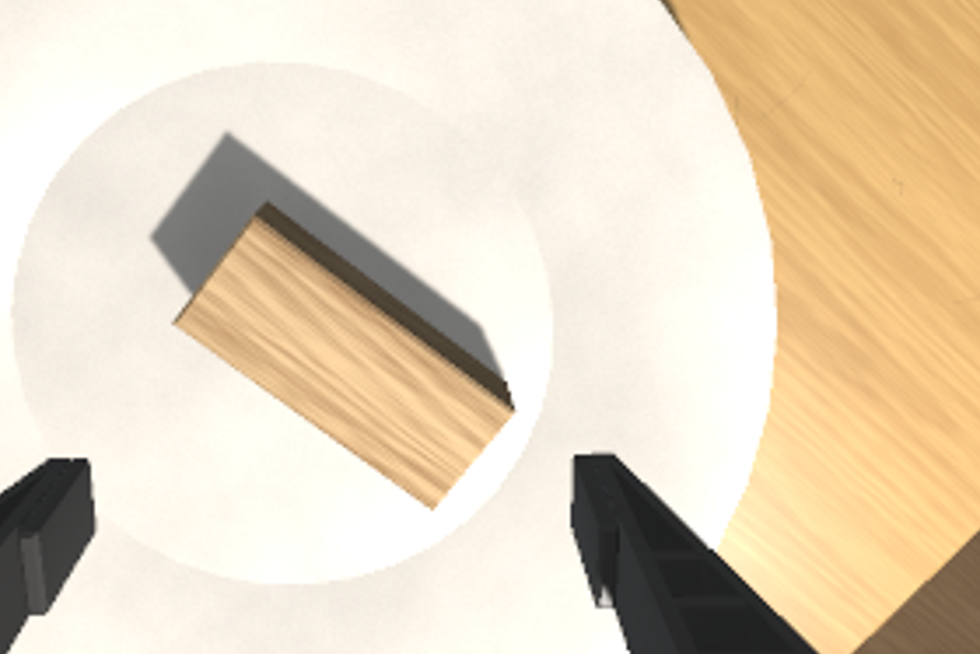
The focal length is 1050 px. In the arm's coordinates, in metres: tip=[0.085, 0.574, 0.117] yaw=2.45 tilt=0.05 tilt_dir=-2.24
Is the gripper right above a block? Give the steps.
Block: pixel (348, 354)
Going straight down, the gripper lands at: (364, 324)
Gap right in the image ≈ -0.003 m
Gap up in the image ≈ -0.007 m
Image right, in the arm's axes = (cos(yaw), sin(yaw)) = (cos(2.45), sin(2.45)) = (-0.770, 0.638)
Image up, in the arm's axes = (-sin(yaw), cos(yaw)) = (-0.638, -0.770)
Move = gap right × image right + gap up × image up = -0.003 × (-0.770, 0.638) + (-0.007) × (-0.638, -0.770) = (0.007, 0.003) m
Goal = tip + move = (0.085, 0.574) + (0.007, 0.003) = (0.092, 0.577) m
Distance to move = √(0.007² + 0.003²) = 0.008 m
Lined up (within 0.02 m)? 0.008 < 0.02, so yes
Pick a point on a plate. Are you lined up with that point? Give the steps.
Plate: pixel (117, 166)
Going straight down, the gripper lands at: (364, 324)
Gap right in the image ≈ -0.055 m
Gap up in the image ≈ 0.031 m
Image right, in the arm's axes = (cos(yaw), sin(yaw)) = (cos(2.45), sin(2.45)) = (-0.770, 0.638)
Image up, in the arm's axes = (-sin(yaw), cos(yaw)) = (-0.638, -0.770)
Move = gap right × image right + gap up × image up = -0.055 × (-0.770, 0.638) + 0.031 × (-0.638, -0.770) = (0.023, -0.059) m
Goal = tip + move = (0.085, 0.574) + (0.023, -0.059) = (0.108, 0.515) m
Distance to move = √(0.023² + (-0.059)²) = 0.063 m
Lined up (within 0.02 m)? 0.063 ≥ 0.02, so no
